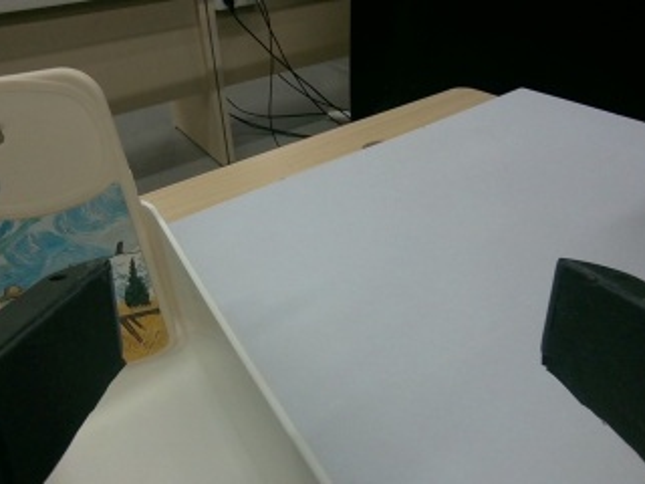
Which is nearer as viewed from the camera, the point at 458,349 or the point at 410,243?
the point at 458,349

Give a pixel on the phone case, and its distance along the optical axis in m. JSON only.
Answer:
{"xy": [29, 190], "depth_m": 0.191}

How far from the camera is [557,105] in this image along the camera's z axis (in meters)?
0.58

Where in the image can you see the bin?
[202, 333]

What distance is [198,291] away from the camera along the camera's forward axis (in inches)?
7.33

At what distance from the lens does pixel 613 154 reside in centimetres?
47.4

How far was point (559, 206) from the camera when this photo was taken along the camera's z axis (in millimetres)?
400

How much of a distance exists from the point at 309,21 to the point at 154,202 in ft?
5.04

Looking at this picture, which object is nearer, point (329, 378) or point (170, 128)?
point (329, 378)

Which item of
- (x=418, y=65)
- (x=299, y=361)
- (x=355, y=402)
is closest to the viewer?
(x=355, y=402)

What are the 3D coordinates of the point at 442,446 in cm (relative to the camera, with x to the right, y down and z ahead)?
(6.1, 10.5, 22.8)

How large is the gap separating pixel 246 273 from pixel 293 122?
1.89 metres

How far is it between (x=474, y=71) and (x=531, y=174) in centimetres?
99.3

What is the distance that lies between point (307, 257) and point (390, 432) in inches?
5.96

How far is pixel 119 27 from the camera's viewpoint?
1.35m

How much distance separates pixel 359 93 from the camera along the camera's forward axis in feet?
4.88

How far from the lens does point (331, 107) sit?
2207 millimetres

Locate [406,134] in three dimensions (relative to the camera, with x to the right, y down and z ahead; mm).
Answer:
(97, -126, 517)

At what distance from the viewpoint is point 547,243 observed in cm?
35.9
